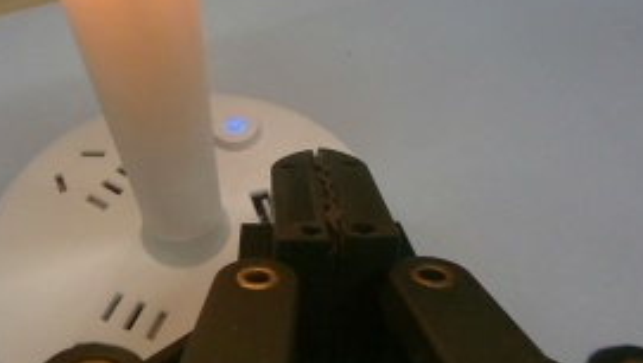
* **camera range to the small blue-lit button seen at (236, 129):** 164 mm
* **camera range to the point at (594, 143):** 218 mm
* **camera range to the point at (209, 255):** 136 mm
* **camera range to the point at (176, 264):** 133 mm
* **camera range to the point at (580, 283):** 177 mm
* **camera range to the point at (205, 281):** 132 mm
